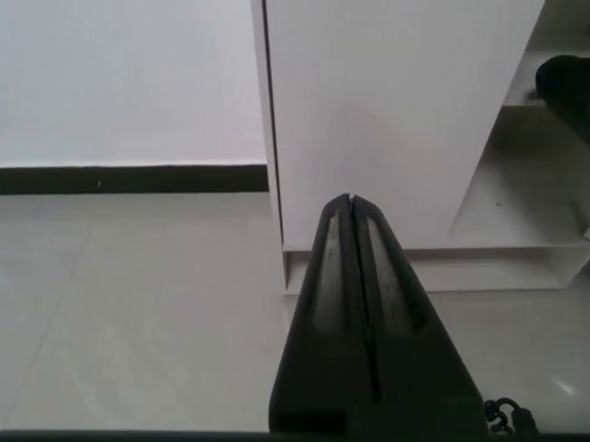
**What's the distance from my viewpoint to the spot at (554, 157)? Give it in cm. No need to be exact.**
It's 75 cm away.

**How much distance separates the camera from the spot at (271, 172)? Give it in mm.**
That's 513 mm.

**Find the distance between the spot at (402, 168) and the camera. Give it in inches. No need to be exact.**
About 20 in from the camera.

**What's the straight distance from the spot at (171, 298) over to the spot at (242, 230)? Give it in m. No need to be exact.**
Looks like 0.20 m.

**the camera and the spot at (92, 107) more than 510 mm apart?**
yes

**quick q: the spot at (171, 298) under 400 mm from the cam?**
no

